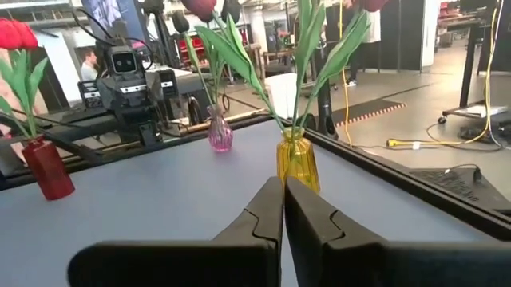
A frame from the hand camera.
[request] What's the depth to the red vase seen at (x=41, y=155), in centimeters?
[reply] 50.1 cm
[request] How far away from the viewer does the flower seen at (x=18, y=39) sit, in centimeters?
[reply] 43.4 cm
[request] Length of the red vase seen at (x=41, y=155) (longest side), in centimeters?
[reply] 12.8 cm
